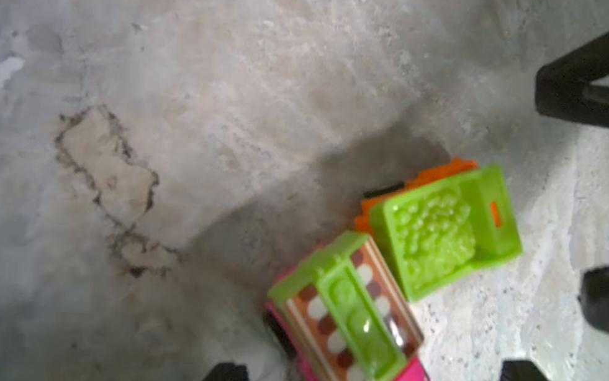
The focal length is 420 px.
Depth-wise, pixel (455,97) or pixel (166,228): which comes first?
pixel (166,228)
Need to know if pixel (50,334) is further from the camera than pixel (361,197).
no
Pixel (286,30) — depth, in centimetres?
12.7 cm
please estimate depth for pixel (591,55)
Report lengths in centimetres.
12.0 cm
